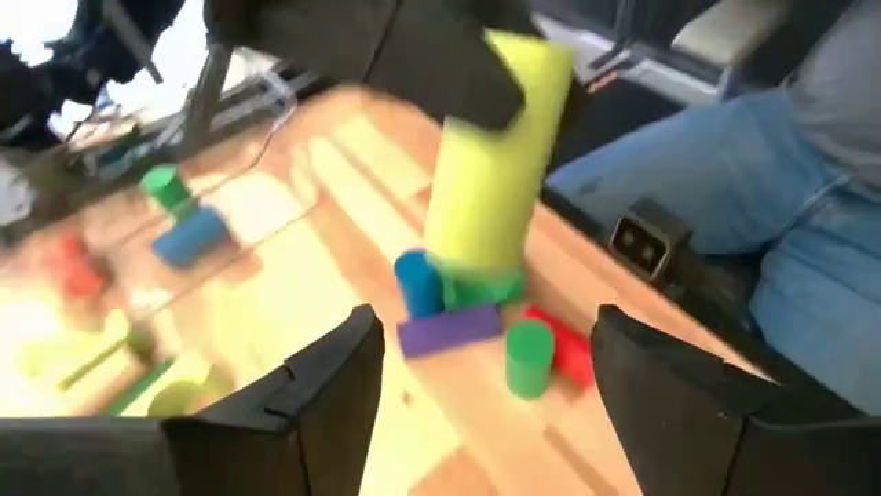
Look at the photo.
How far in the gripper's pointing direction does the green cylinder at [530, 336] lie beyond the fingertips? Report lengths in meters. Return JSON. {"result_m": 0.137}
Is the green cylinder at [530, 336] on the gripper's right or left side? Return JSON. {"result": "right"}
